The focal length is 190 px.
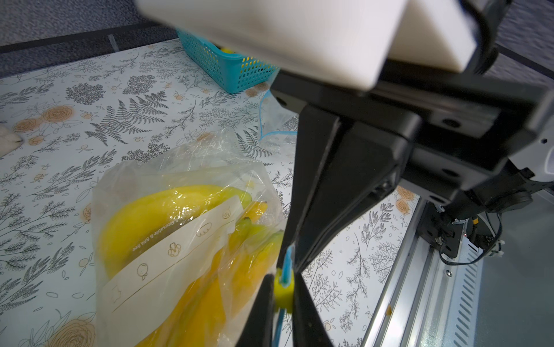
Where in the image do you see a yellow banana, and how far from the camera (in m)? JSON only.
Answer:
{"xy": [144, 222], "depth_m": 0.184}

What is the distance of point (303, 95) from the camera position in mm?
96

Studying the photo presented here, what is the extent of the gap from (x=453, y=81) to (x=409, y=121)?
0.019 metres

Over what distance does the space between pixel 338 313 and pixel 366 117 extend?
0.276m

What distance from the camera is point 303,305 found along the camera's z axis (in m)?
0.072

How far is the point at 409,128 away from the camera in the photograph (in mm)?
72

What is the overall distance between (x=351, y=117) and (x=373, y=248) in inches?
12.14

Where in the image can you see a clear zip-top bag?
[186, 161]

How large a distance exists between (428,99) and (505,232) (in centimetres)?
54.7

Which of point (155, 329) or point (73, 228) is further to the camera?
point (73, 228)

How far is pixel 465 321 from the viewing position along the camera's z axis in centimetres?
29.5

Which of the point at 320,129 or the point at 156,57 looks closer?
the point at 320,129

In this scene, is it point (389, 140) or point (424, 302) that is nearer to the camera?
point (389, 140)

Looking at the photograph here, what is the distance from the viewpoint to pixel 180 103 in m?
0.409

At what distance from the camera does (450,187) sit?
0.096 m

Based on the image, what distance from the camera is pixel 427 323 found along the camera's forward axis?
11.12 inches

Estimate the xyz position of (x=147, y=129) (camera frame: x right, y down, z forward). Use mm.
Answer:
(-244, -73, 357)

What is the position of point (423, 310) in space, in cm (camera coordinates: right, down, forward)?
(21.4, 19.3, 29.1)

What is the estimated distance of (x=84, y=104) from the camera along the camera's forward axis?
14.07 inches
